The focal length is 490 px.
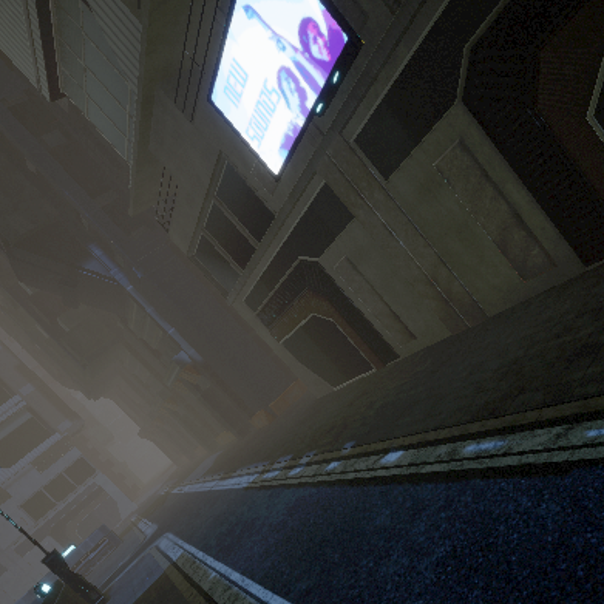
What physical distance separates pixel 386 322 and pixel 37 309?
34.9 meters

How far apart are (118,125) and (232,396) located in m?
16.2

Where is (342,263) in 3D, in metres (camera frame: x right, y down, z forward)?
(1.35, -1.16, 16.06)

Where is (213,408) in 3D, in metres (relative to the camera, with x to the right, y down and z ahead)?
(-5.89, 7.43, 34.43)

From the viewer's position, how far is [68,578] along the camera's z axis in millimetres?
19978

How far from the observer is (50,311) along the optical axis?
42549 millimetres

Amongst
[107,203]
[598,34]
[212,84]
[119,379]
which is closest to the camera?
[598,34]

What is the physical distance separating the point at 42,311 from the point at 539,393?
42.5 meters

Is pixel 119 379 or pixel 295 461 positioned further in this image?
pixel 119 379

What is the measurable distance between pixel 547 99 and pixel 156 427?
5449cm

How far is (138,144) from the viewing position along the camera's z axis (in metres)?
20.0

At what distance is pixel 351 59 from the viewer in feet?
37.1

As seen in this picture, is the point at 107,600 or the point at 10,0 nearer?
the point at 107,600

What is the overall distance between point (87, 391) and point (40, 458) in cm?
1522

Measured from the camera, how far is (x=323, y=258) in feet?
54.9

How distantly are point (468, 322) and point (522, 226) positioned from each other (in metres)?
3.54

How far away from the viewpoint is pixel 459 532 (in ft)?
18.1

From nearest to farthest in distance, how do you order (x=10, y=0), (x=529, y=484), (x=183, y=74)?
(x=529, y=484)
(x=183, y=74)
(x=10, y=0)

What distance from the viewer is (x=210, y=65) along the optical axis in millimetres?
15231

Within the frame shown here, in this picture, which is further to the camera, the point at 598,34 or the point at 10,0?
the point at 10,0

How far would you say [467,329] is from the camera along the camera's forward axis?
44.1ft

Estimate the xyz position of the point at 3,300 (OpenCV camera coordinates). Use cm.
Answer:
(-2821, 39, 5316)

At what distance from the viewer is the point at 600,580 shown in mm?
3435
